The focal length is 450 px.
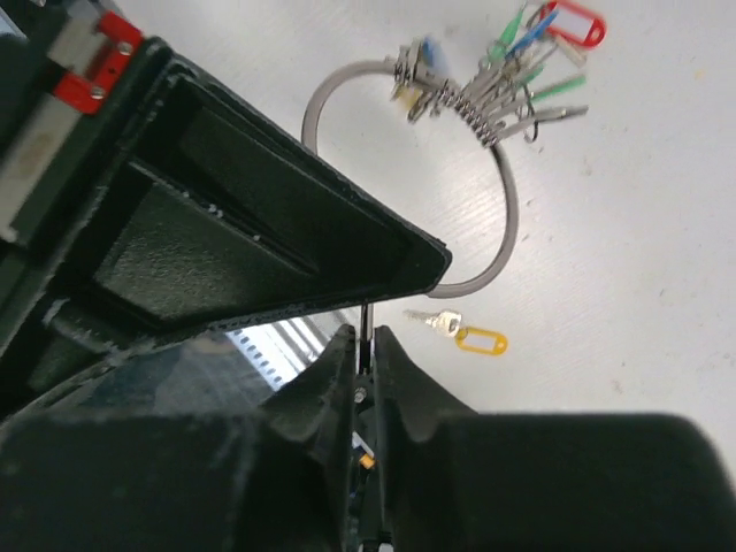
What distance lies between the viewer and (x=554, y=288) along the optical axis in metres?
0.391

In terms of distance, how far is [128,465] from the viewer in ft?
0.103

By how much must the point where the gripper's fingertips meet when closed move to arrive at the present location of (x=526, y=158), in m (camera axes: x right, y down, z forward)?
(0.127, -0.115, 0.208)

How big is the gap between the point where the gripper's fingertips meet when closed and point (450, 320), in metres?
0.276

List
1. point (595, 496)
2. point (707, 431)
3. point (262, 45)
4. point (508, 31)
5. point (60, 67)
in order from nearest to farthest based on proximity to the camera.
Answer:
point (595, 496)
point (60, 67)
point (508, 31)
point (262, 45)
point (707, 431)

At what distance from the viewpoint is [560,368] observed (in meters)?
0.418

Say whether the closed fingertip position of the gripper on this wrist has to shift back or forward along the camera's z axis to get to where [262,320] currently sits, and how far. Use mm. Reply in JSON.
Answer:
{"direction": "back", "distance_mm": 36}

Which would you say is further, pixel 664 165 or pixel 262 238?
pixel 664 165

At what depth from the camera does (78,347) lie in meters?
0.099

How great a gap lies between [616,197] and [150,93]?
36.3cm

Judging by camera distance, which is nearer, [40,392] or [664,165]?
[40,392]

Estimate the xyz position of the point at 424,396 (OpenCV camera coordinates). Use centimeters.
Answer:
(1.1, 2.2, 8.6)

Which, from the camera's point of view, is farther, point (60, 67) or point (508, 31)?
point (508, 31)

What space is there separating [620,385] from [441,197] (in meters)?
0.246

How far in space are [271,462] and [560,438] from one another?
2.6 centimetres

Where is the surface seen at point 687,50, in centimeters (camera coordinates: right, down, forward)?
(22.7, -16.4, 31.7)

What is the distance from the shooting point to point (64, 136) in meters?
0.087

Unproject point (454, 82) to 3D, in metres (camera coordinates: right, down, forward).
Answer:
(0.066, -0.152, 0.344)

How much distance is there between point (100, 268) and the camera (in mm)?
100

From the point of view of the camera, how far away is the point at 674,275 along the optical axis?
0.374 metres

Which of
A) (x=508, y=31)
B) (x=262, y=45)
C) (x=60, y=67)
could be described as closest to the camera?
(x=60, y=67)

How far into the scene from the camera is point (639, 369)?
40.7 centimetres

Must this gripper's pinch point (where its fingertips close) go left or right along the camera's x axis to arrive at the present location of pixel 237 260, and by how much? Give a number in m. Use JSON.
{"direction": "left", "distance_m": 0.031}

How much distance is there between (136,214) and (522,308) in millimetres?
359

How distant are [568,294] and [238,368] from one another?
0.332 metres

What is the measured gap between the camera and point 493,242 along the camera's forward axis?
0.385 meters

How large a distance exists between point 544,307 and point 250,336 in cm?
28.5
